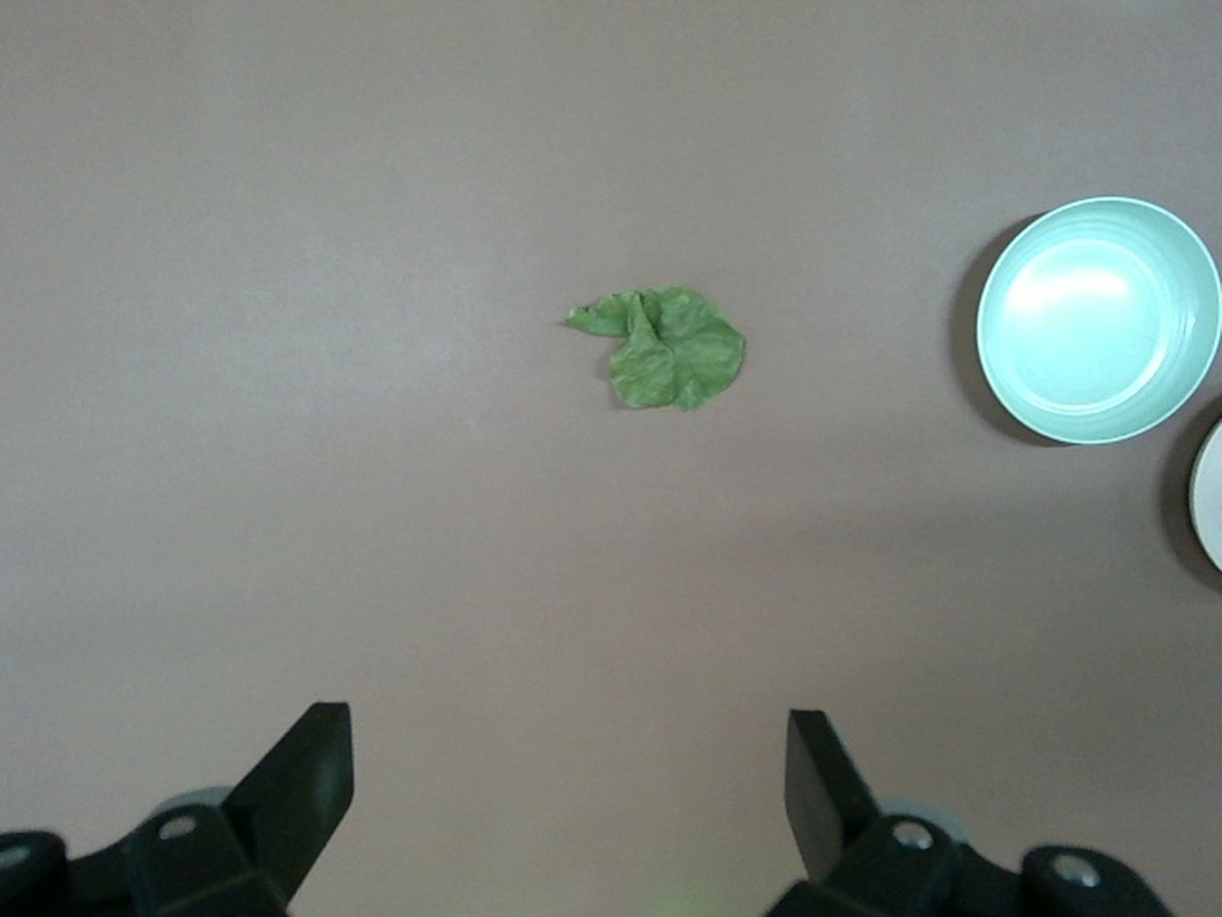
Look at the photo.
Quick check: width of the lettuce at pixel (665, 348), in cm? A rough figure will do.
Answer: 11
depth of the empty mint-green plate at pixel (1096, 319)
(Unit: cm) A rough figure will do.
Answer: 62
